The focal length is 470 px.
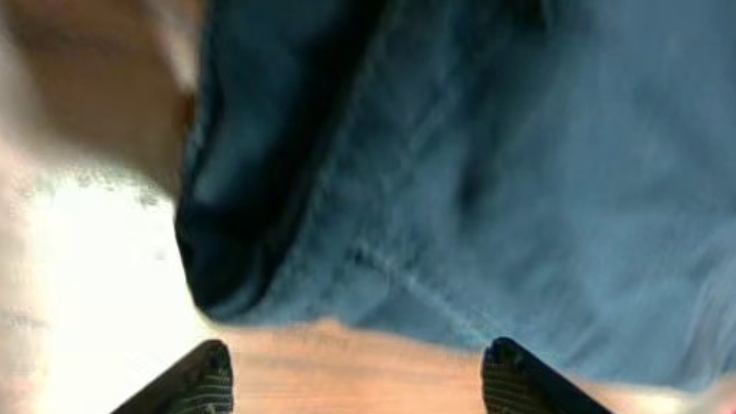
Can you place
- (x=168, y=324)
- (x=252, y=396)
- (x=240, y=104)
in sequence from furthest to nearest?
(x=252, y=396) → (x=168, y=324) → (x=240, y=104)

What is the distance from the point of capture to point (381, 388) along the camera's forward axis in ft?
0.60

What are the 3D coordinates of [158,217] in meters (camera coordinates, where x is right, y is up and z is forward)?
(-0.046, -0.002, 0.101)

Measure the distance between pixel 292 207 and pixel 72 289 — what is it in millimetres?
53

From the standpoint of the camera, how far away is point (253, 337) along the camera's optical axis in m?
0.14

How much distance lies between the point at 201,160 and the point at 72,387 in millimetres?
79

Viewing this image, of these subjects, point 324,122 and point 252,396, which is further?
point 252,396

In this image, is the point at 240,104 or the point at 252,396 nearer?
the point at 240,104

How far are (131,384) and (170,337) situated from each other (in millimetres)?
21

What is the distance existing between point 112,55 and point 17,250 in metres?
0.05

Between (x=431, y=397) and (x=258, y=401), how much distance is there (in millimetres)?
81

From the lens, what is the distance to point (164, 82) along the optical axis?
0.275 ft

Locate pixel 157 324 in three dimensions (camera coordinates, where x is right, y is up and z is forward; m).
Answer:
(-0.054, -0.030, 0.119)

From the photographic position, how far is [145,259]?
106mm

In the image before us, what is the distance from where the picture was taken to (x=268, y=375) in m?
0.15

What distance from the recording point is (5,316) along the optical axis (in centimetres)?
10.2

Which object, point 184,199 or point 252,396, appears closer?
point 184,199

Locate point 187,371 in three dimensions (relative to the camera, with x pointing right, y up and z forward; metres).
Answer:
(-0.030, -0.027, 0.076)

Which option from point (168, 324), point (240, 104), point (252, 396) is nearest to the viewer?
point (240, 104)

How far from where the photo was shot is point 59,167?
86mm

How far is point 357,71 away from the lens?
0.10 m

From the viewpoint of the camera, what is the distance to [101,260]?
0.10m
